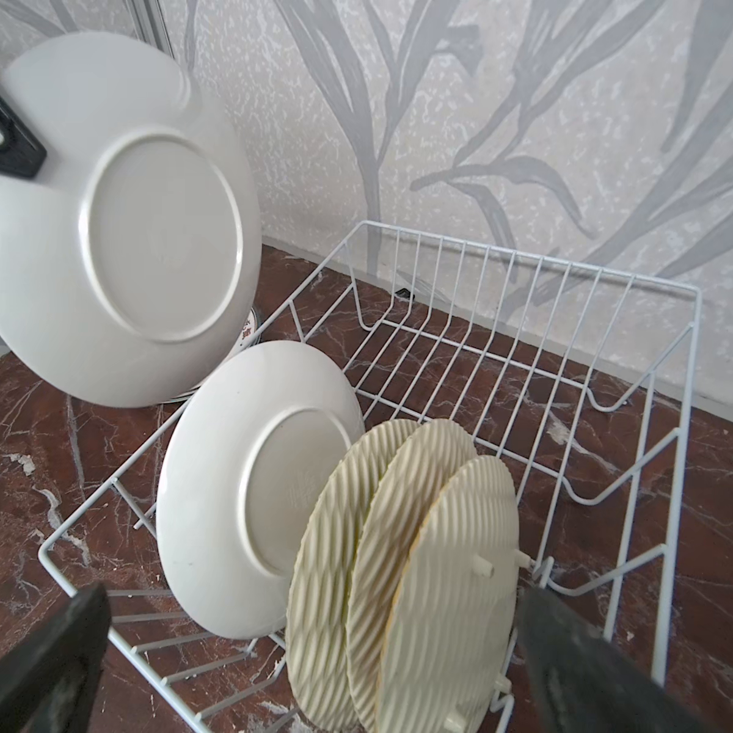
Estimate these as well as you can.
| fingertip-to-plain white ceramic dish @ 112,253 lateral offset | Left by 3.8 inches. |
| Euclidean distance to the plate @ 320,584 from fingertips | 4.8 inches. |
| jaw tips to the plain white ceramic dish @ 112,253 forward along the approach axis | 5.4 inches. |
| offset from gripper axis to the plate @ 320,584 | Right by 0.2 inches / down by 3.7 inches. |
